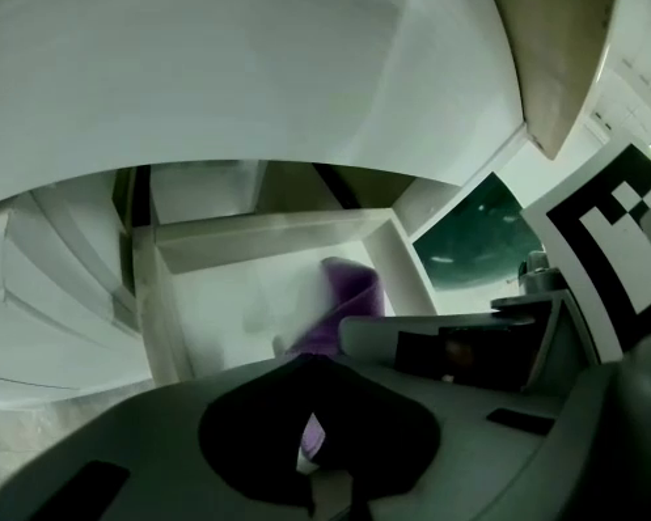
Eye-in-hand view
Estimate how far from the lens the point at column 178, row 338 is. (Unit: cm) 10.7 cm, roughly.
Guess how far the point at column 354, row 194 is from the lens. (Unit: cm) The depth is 29.6 cm.
whats closer to the camera the point at column 414, row 291 or the point at column 464, row 126 Closer: the point at column 464, row 126
What depth would a depth sensor at the camera report for the point at column 142, row 317 (cm)? Approximately 7.6 cm.
Of the point at column 367, row 149 and the point at column 182, row 242, is the latter farther from the camera? Answer yes or no. yes
